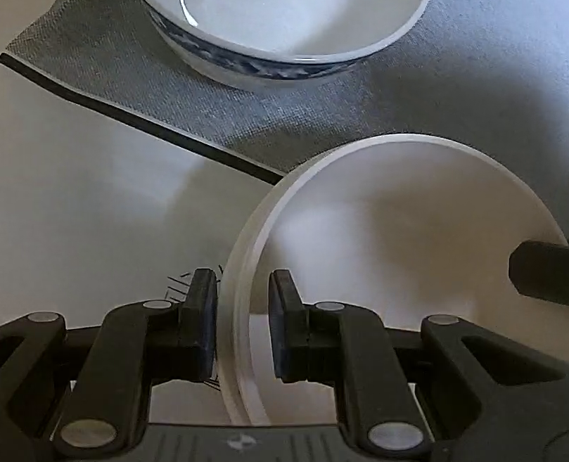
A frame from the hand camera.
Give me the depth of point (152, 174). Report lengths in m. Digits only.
0.182
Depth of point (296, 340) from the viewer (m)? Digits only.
0.104
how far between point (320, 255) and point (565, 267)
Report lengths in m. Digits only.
0.083
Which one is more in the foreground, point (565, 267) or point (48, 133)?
point (565, 267)
